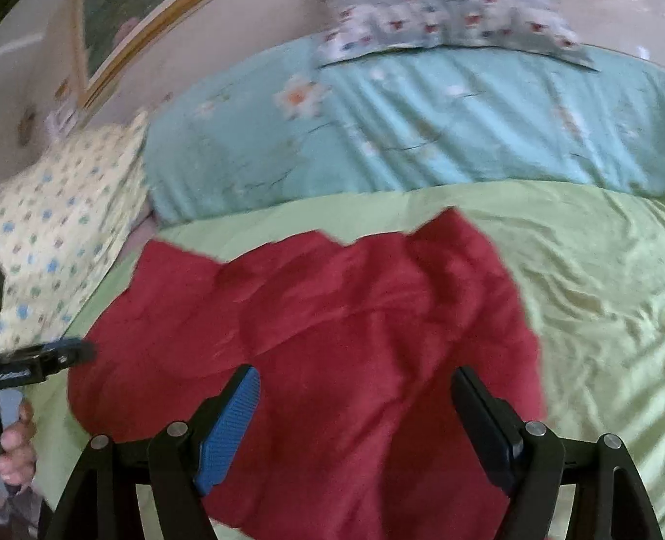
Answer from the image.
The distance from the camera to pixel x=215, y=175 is 65.5cm.
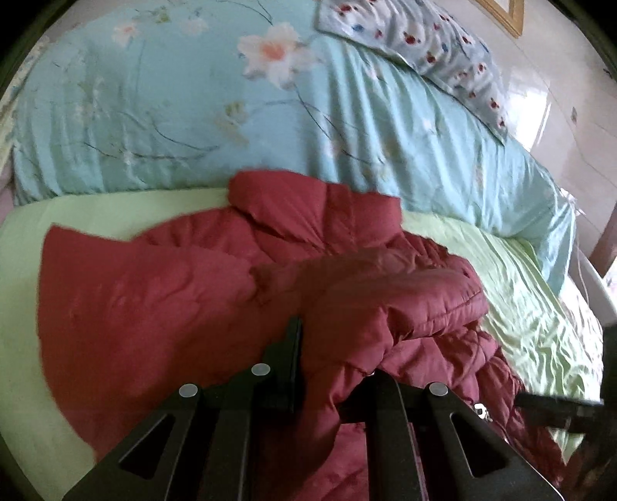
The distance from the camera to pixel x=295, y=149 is 34.6cm.
